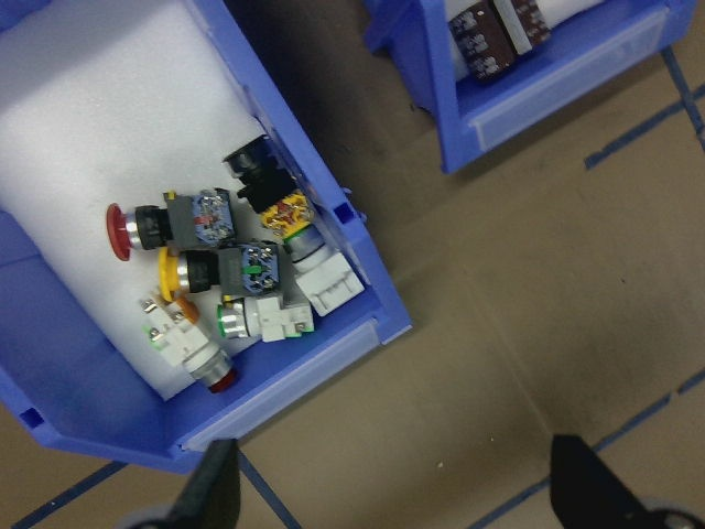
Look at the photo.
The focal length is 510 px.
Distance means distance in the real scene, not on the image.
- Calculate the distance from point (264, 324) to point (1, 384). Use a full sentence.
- The estimated distance from point (1, 384) to point (264, 324) is 158 millimeters.
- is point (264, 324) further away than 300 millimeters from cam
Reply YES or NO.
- YES
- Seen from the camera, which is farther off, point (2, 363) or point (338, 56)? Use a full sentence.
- Looking at point (2, 363) and point (338, 56), the one further back is point (338, 56).
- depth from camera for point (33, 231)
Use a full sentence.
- The camera sees point (33, 231) at a depth of 364 millimeters.
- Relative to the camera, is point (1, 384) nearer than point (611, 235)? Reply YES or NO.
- YES
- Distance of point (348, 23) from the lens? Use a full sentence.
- From the viewpoint of this photo, point (348, 23) is 387 millimeters away.
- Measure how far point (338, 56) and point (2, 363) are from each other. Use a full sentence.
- A string stretched from point (338, 56) to point (2, 363) would measure 298 millimeters.
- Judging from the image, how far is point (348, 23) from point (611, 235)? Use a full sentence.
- The actual distance between point (348, 23) and point (611, 235) is close to 287 millimeters.
